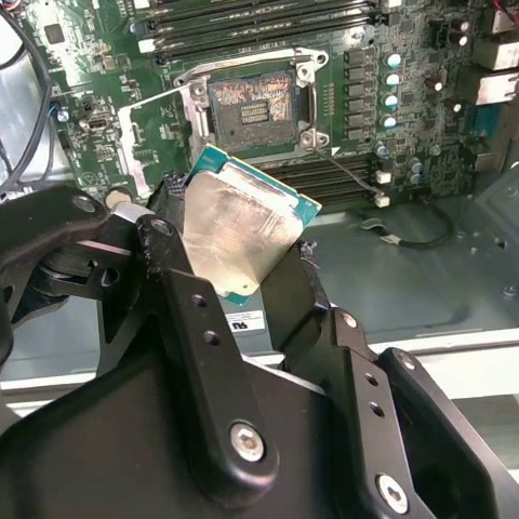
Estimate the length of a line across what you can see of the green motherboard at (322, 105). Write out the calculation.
Real size ~ 30.2 cm
Edge pixels: (57, 105), (505, 105)
Apparent size = 505 - 57 = 448 px
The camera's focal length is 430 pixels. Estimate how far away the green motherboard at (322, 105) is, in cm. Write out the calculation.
Depth = focal length * real size / apparent size = 430 * 30.2 / 448 = 29.0 cm
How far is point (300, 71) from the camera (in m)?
0.278
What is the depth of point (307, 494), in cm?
6.7
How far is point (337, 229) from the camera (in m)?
0.337
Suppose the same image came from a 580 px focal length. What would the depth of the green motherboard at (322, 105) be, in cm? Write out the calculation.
Depth = focal length * real size / apparent size = 580 * 30.2 / 448 = 39.1 cm
